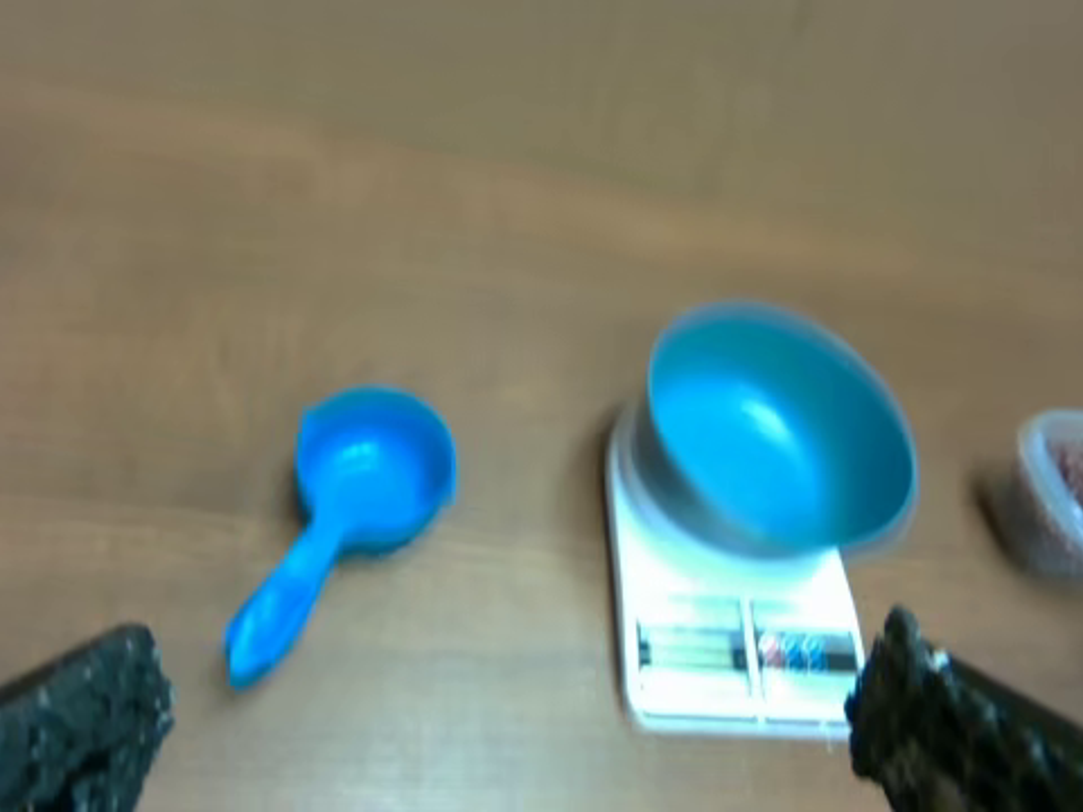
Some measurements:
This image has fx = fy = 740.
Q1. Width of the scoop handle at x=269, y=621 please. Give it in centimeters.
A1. It measures about 2.7 centimeters.

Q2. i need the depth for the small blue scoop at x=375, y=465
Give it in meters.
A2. The small blue scoop at x=375, y=465 sits about 0.444 meters away.

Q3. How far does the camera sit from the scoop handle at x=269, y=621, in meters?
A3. Its depth is about 0.339 meters.

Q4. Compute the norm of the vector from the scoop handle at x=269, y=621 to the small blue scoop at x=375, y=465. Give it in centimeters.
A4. 12.6 centimeters or so.

